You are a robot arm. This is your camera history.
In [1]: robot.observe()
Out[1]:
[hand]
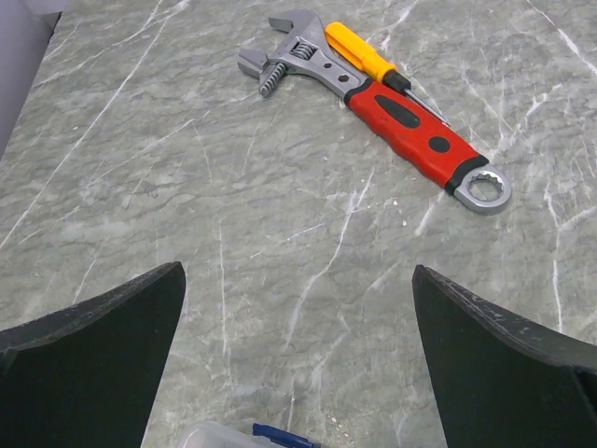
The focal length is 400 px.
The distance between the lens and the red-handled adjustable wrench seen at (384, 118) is eleven inches.
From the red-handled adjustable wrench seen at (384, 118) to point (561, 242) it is five inches.
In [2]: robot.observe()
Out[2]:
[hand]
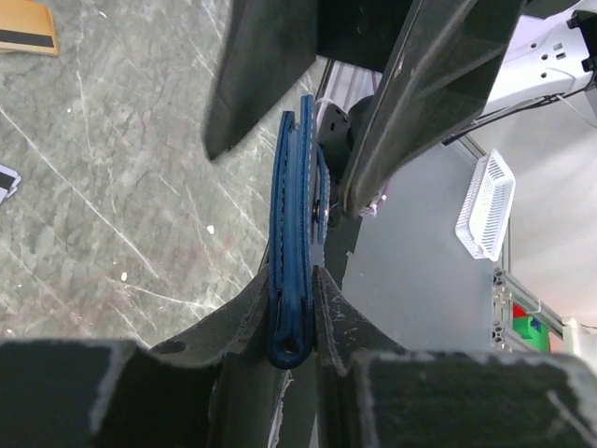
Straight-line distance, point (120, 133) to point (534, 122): forty-one inches.
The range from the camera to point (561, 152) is forty-four inches.
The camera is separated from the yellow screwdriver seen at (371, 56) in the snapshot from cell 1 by twelve inches.
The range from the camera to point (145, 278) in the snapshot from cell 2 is sixteen inches.
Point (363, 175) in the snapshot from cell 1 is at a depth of eleven inches.
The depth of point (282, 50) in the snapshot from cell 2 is six inches.
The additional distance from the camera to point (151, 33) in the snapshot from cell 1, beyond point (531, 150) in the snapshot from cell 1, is five inches.
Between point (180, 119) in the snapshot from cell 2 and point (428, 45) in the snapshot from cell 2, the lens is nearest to point (428, 45) in the snapshot from cell 2.
